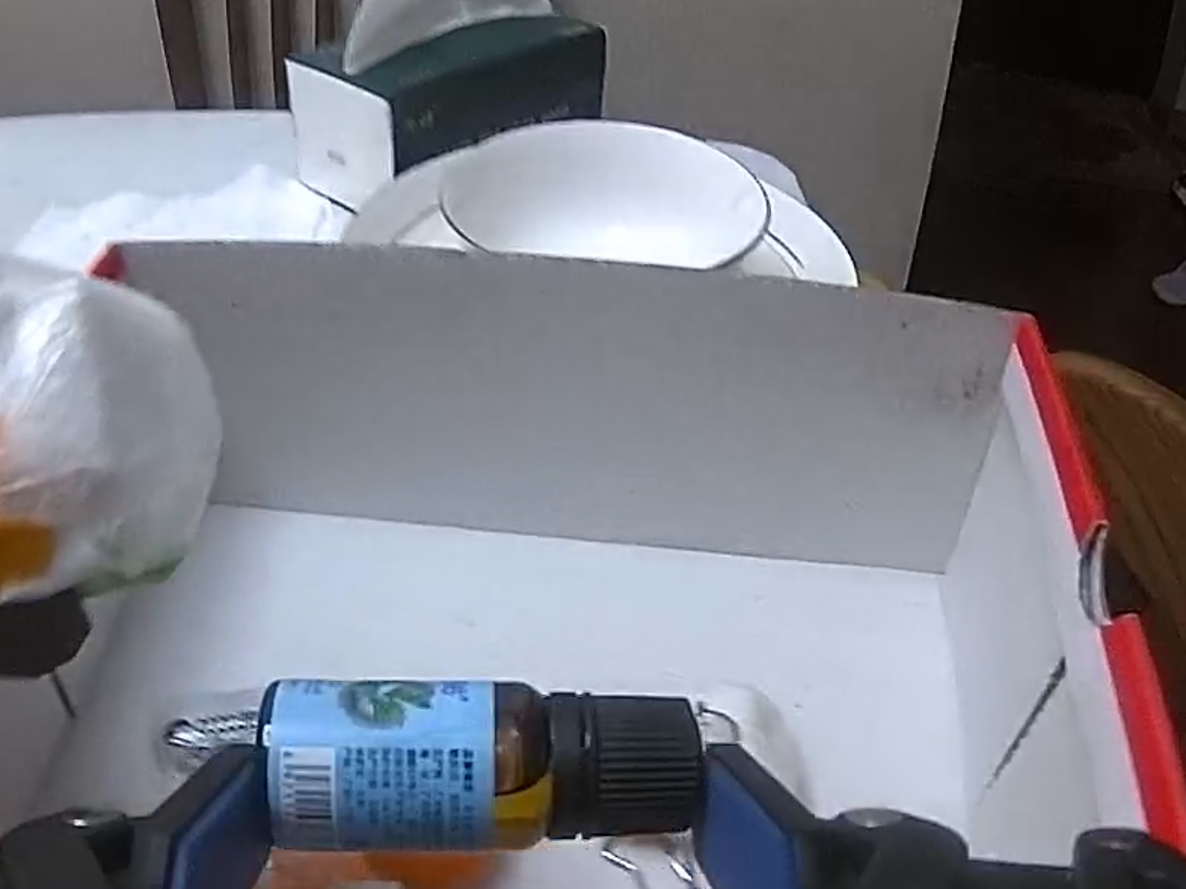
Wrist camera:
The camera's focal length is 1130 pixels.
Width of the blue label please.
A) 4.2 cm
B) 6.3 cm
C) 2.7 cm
C)
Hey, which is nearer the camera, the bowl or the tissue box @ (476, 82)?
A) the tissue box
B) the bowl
B)
